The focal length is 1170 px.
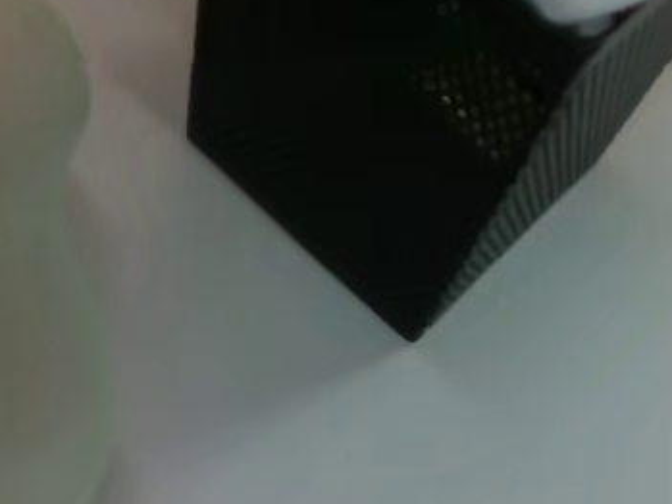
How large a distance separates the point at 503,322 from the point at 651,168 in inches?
2.51

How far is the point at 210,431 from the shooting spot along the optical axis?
0.826ft

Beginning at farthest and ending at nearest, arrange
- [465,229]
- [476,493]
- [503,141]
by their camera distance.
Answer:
[476,493]
[465,229]
[503,141]

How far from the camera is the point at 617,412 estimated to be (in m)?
0.269

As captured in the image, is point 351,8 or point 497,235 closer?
point 351,8

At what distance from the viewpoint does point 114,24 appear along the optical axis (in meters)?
0.296

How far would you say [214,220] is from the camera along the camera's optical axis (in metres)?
0.275

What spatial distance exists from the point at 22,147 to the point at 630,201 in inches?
5.82

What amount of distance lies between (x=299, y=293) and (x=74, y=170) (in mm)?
59

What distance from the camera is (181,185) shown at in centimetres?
27.8

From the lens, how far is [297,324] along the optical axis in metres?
0.266

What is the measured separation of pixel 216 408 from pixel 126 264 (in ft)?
0.129

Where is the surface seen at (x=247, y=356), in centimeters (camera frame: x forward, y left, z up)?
(26.1, 2.0, -2.3)

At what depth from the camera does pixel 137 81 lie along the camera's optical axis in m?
0.289

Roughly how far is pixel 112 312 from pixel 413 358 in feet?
0.221

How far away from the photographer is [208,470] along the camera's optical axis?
0.813 feet

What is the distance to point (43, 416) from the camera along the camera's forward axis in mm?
243

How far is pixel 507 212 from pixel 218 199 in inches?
3.18

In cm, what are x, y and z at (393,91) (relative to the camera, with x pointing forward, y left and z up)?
(20.4, -1.0, 2.8)

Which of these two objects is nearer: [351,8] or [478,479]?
[351,8]

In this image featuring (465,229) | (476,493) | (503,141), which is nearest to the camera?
(503,141)

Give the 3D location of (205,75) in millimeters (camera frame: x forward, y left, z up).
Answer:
(250, 27, 37)

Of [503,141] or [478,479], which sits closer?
[503,141]
